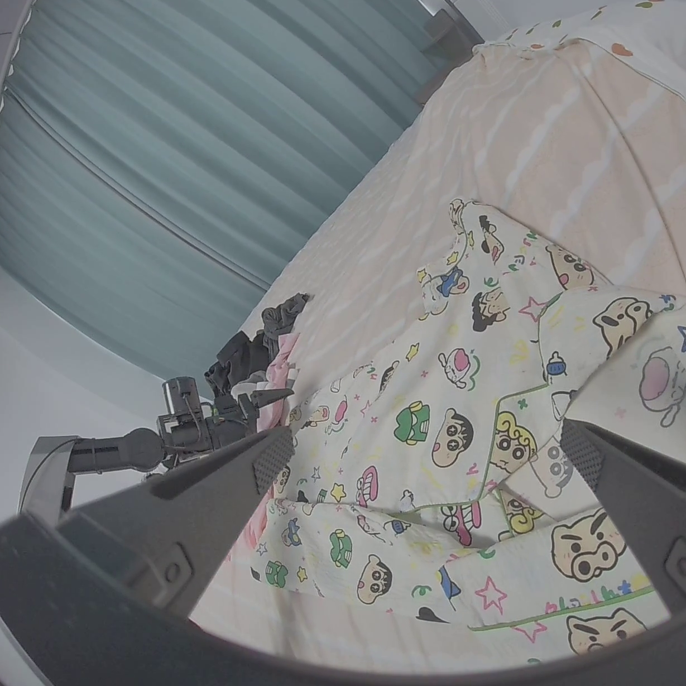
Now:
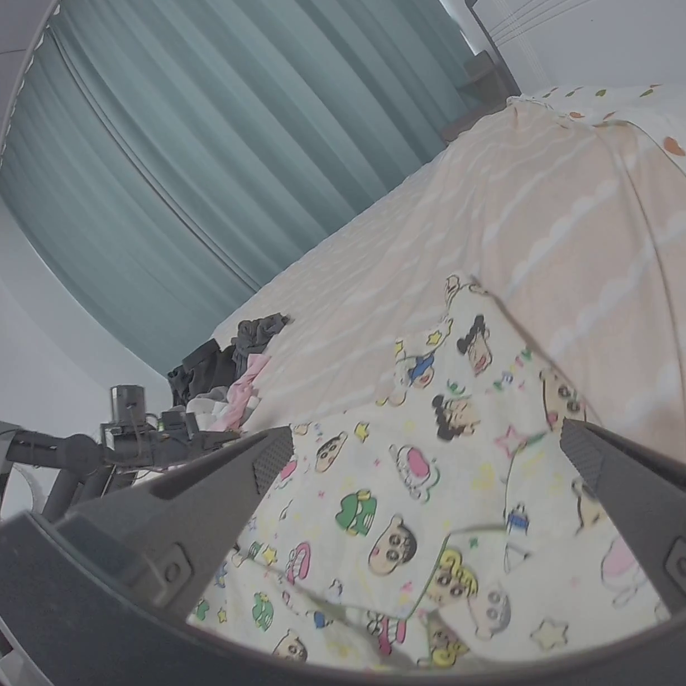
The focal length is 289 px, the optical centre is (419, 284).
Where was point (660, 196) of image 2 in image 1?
[616, 92]
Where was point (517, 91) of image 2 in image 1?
[480, 39]
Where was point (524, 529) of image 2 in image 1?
[563, 372]
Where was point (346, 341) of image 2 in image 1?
[369, 293]
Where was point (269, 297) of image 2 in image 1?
[283, 286]
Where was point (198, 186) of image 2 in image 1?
[191, 199]
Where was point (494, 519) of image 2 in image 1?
[536, 383]
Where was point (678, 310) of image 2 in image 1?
[649, 175]
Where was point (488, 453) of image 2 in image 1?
[517, 330]
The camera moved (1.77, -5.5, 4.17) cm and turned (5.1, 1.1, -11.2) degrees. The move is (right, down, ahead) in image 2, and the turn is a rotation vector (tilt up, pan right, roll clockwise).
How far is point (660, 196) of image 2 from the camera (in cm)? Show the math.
In image 1: (616, 92)
Lens distortion: too large to triangulate
Depth by eye ≈ 19.5 cm
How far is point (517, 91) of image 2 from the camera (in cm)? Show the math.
In image 1: (480, 39)
Lens distortion: too large to triangulate
Depth by eye ≈ 92.2 cm
